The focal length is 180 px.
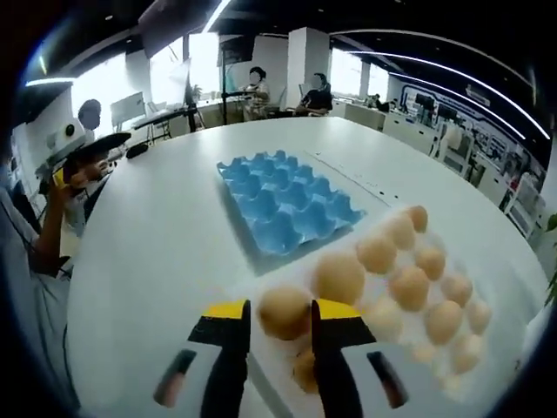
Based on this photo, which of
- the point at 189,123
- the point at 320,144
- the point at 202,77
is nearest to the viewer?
the point at 320,144

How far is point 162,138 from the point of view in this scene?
319.4 centimetres

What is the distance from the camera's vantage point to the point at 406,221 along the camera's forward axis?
7.14 inches

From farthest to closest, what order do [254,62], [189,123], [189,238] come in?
[254,62], [189,123], [189,238]

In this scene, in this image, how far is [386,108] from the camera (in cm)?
218.6

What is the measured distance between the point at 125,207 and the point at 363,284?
40.6 cm

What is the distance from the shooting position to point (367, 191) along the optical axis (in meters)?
0.321

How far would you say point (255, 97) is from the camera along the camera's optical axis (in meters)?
2.019

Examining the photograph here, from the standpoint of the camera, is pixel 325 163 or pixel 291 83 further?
pixel 291 83

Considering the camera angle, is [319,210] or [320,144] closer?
[319,210]

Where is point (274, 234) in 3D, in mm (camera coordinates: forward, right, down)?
(197, -7, 20)

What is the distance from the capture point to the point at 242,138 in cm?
54.6

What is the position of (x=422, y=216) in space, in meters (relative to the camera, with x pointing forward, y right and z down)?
(0.187, 0.184, 0.000)

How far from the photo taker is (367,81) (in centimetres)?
434.6

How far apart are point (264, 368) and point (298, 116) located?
2329 mm

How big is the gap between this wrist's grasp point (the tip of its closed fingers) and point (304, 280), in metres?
0.018

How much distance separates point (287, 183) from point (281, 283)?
0.532 feet

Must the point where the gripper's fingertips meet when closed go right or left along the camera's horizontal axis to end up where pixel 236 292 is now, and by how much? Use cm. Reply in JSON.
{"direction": "left", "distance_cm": 5.6}

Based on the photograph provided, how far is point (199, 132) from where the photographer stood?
2.082ft

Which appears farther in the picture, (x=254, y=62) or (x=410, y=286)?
(x=254, y=62)

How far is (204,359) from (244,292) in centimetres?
12.2

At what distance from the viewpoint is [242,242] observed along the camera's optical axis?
22.0 cm

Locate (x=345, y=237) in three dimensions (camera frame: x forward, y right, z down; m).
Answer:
(0.187, 0.068, 0.022)

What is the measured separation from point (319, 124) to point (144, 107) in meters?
4.217

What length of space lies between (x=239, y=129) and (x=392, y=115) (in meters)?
2.403

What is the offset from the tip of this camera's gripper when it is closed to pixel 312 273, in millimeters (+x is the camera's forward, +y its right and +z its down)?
(20, 15, -7)

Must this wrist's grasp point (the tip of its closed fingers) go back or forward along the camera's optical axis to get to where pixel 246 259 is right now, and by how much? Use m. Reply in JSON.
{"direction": "forward", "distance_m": 0.074}
